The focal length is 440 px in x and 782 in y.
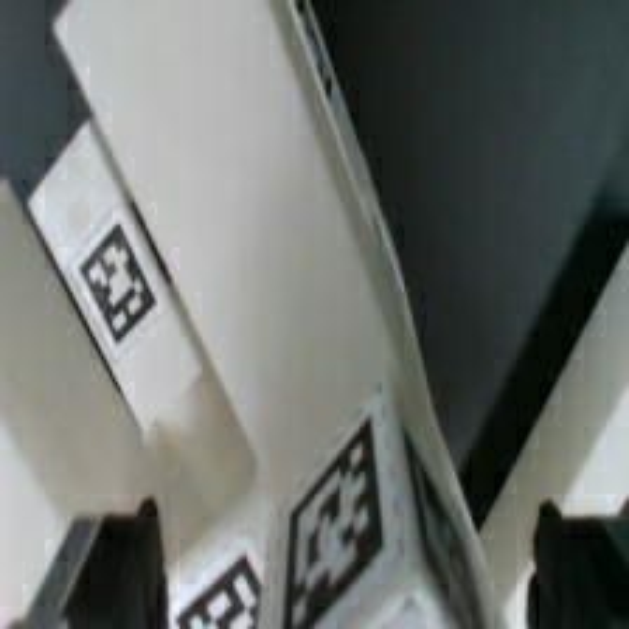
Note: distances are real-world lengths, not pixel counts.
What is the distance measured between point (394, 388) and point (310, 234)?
22 mm

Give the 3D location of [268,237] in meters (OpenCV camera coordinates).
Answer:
(-0.009, -0.007, 0.074)

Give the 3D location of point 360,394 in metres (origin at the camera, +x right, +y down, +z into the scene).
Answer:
(0.008, 0.009, 0.080)

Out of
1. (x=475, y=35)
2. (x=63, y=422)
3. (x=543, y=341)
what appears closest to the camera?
(x=63, y=422)

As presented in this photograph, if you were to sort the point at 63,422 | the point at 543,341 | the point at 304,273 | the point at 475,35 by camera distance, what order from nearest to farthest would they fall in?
the point at 304,273, the point at 63,422, the point at 475,35, the point at 543,341

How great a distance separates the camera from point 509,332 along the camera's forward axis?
0.613ft

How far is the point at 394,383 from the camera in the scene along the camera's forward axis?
0.262ft

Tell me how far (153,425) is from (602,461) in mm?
165

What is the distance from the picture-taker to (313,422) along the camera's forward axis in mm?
82

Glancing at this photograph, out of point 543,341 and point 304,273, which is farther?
point 543,341

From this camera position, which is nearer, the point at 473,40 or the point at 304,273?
the point at 304,273

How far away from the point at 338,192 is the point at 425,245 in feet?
0.376

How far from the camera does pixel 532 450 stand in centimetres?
19.3

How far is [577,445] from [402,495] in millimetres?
141

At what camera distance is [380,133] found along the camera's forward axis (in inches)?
6.70

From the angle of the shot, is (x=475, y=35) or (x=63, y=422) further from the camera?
(x=475, y=35)

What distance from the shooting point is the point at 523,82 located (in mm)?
167

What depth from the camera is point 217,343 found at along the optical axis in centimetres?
7.8

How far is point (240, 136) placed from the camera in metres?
0.070

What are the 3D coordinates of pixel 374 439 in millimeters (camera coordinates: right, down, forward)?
(9, 12, 74)

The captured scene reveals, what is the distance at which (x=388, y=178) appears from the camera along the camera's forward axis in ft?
0.570

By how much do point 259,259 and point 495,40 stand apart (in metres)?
0.128

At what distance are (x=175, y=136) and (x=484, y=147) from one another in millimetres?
134
